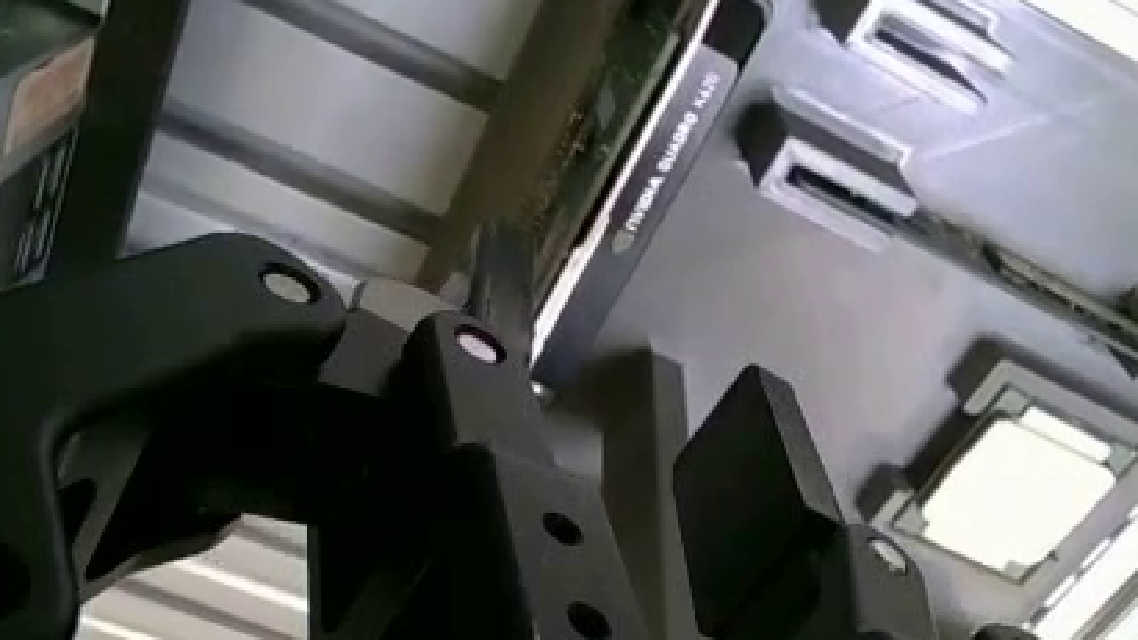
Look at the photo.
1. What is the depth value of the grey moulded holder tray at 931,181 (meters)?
Depth: 0.268 meters.
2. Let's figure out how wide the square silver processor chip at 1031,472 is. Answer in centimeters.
About 4.8 centimeters.
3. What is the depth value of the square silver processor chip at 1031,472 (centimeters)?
Maybe 29.5 centimeters.
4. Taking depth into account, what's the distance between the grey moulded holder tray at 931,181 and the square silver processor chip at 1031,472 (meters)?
They're about 0.086 meters apart.
